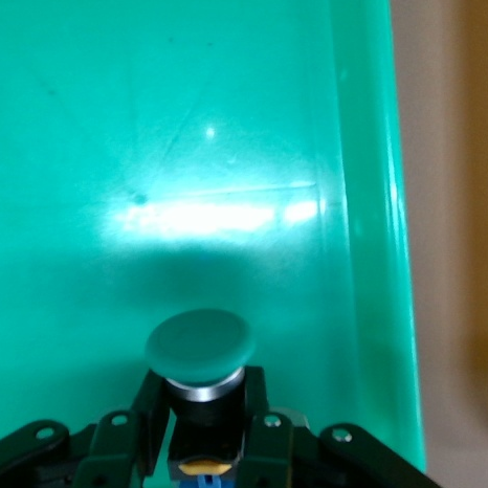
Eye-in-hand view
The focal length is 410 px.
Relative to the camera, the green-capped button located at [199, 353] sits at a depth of 13.6 cm.
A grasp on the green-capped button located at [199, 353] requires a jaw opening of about 3.7 cm.
